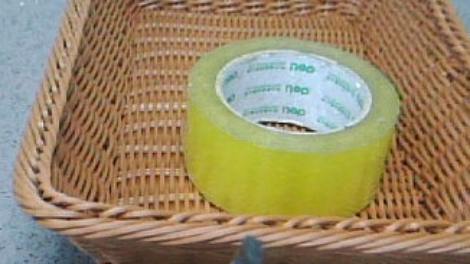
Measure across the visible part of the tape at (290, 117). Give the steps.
True size ≈ 10.2 cm
Edge pixels: (187, 122), (394, 131)
Size in pixels = √((394 − 187)² + (131 − 122)²) = 207 px
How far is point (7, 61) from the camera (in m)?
0.489
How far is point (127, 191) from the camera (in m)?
0.377
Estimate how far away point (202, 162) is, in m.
0.357
